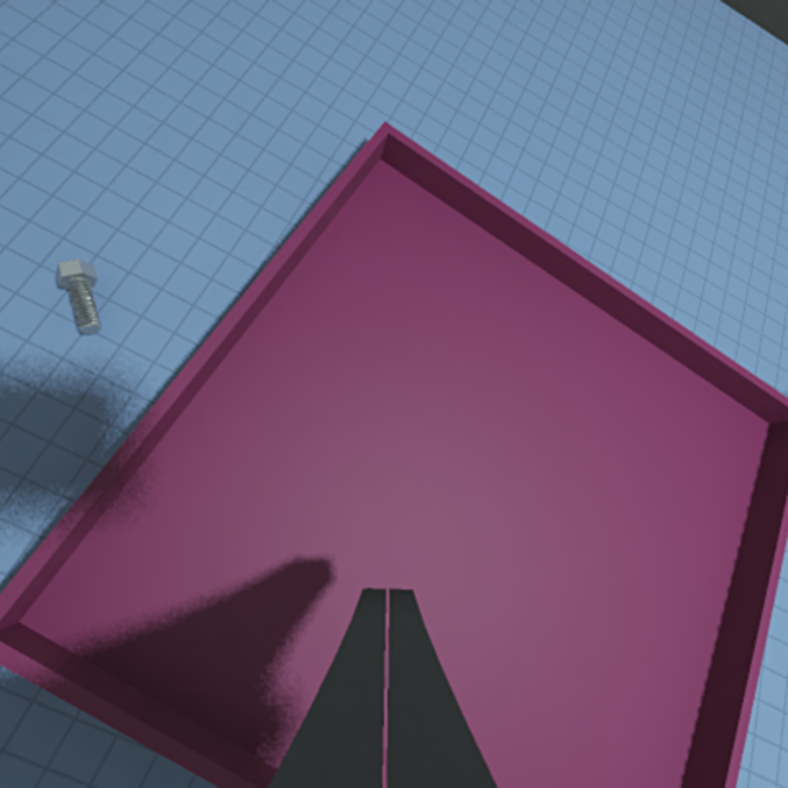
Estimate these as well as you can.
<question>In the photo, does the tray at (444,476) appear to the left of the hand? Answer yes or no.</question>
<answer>No</answer>
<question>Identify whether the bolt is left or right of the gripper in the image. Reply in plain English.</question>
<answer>The bolt? left.</answer>
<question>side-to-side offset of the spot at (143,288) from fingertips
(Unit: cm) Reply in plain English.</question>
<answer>Close to 10.7 centimetres left.</answer>
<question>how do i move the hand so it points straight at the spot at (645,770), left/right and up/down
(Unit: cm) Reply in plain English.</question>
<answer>The offset is 10.9 centimetres right and 10.7 centimetres down.</answer>
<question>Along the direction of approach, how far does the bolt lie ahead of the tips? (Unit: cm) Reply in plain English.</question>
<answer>Approx. 6.0 centimetres.</answer>
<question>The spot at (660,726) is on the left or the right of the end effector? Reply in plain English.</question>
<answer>From what I can see, right.</answer>
